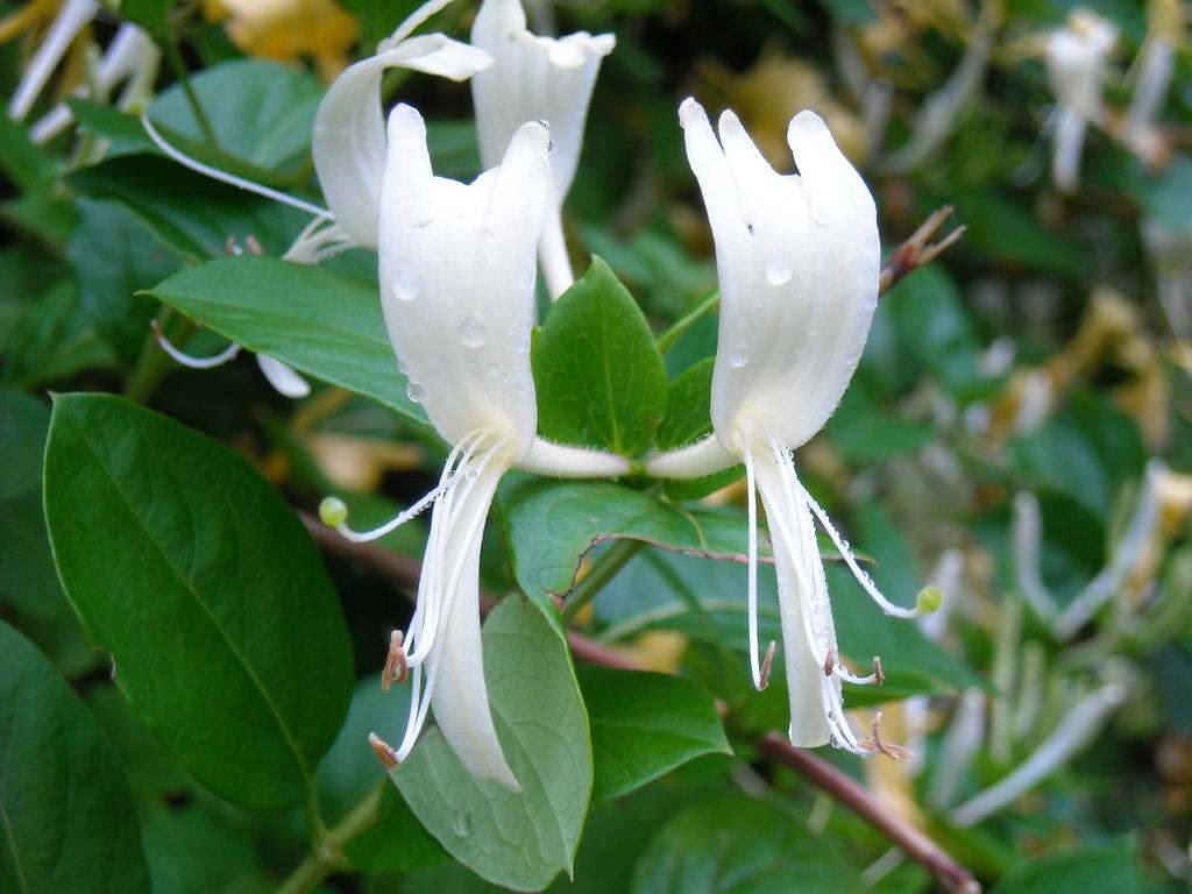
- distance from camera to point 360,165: 12.1 cm
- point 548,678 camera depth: 10.7 cm
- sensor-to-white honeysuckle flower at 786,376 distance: 10.7 cm
